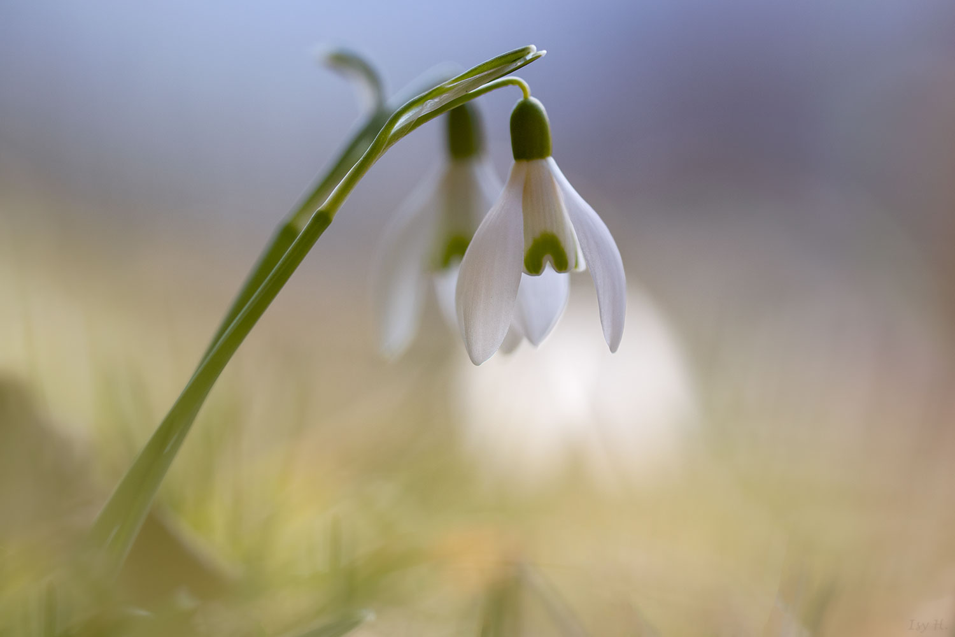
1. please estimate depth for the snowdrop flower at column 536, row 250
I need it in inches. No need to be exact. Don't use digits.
four inches
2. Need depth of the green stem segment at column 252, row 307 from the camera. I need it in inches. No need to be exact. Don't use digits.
three inches
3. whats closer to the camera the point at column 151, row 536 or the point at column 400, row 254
the point at column 151, row 536
